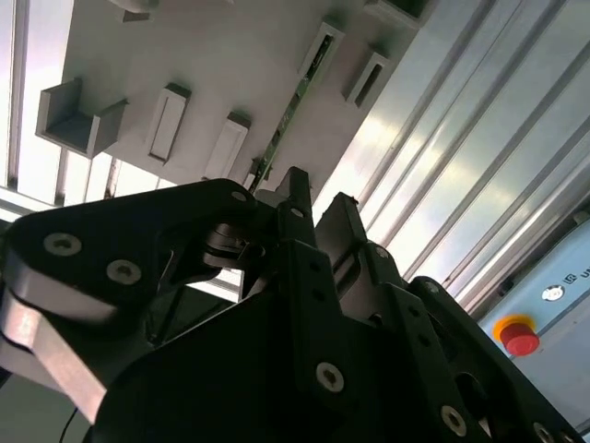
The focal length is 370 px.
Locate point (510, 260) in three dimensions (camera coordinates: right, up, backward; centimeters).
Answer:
(20.0, -3.9, -33.4)

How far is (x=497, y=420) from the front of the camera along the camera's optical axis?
0.286 ft

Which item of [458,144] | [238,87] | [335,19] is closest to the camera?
[335,19]

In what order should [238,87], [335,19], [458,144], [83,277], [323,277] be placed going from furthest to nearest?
[458,144]
[238,87]
[335,19]
[323,277]
[83,277]

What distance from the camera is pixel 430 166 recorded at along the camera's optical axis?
0.954ft

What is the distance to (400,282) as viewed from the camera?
0.117 m

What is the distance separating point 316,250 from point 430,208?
238mm

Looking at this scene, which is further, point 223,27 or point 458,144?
point 458,144

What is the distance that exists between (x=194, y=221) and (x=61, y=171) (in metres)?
0.273

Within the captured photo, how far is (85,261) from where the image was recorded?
2.75 inches

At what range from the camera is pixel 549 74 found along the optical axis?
0.252 m

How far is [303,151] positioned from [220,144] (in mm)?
63

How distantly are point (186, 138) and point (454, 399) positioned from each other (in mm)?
252

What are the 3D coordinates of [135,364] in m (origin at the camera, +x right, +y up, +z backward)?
(-0.027, -0.025, -0.061)

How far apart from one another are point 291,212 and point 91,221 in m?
0.059

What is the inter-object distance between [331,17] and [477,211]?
0.197 m

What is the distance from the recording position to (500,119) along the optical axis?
0.883 ft

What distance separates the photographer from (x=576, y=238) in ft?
0.932

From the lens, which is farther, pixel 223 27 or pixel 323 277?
pixel 223 27

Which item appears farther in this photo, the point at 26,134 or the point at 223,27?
the point at 26,134

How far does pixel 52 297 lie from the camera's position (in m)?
0.066

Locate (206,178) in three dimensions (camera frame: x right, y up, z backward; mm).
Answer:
(-69, 31, -286)

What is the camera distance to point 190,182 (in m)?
0.296
